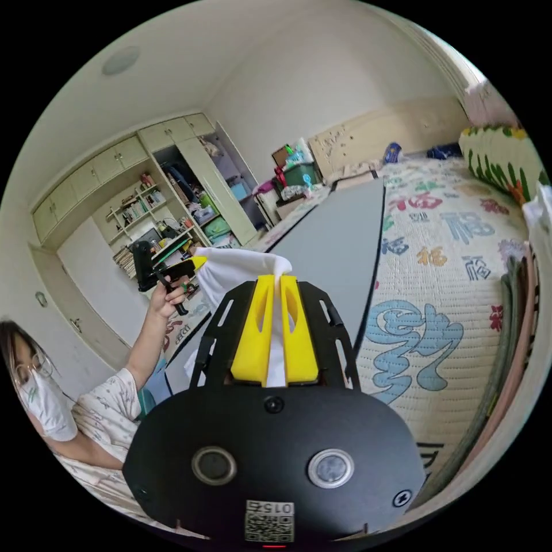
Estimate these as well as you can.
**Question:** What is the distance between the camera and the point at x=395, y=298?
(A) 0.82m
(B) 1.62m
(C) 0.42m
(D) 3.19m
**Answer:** C

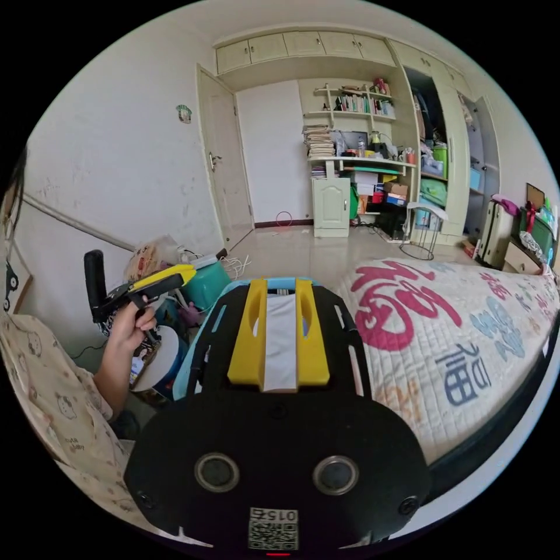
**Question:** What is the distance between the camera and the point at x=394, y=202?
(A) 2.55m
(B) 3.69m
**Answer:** A

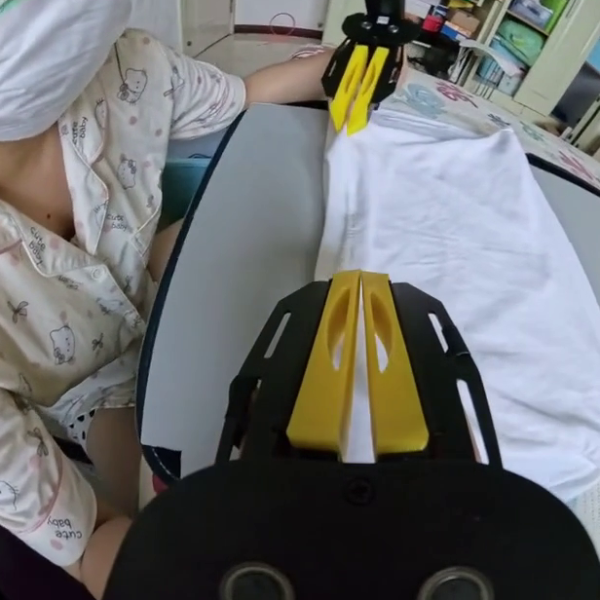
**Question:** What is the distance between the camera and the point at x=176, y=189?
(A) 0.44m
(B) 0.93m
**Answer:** B

